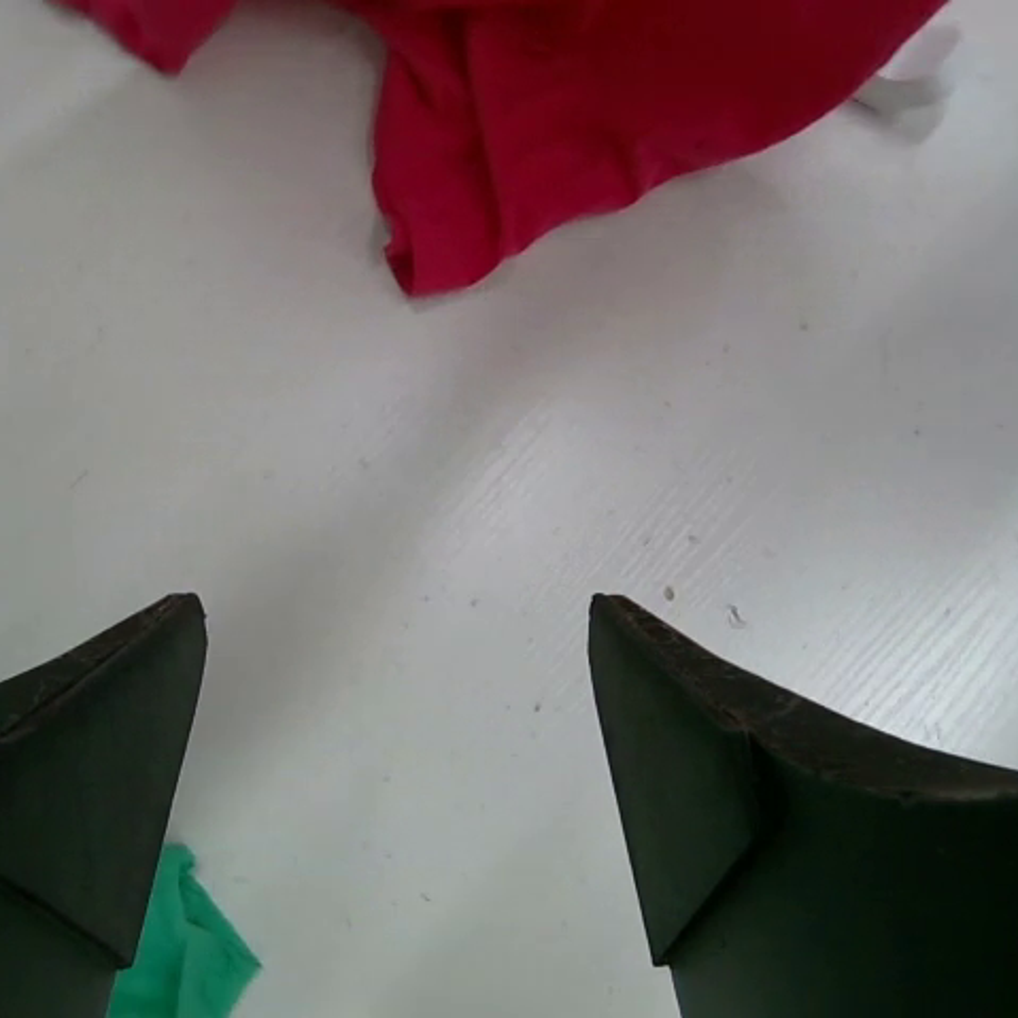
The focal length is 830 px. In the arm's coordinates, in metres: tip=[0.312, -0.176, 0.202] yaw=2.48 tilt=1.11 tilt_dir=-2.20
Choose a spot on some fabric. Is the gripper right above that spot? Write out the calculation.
Fabric: at (532, 115)
Going straight down, the gripper lands at: (440, 665)
Gap right in the picture ≈ 0.044 m
Gap up in the picture ≈ 0.230 m
Picture right, in the arm's axes = (cos(yaw), sin(yaw)) = (cos(2.48), sin(2.48)) = (-0.789, 0.614)
Picture up, in the arm's axes = (-sin(yaw), cos(yaw)) = (-0.614, -0.789)
Move = gap right × picture right + gap up × picture up = 0.044 × (-0.789, 0.614) + 0.230 × (-0.614, -0.789) = (-0.176, -0.154) m
New position = tip + move = (0.312, -0.176) + (-0.176, -0.154) = (0.136, -0.330) m
Distance to move = √((-0.176)² + (-0.154)²) = 0.234 m
Lined up (within 0.02 m)? 0.234 ≥ 0.02, so no
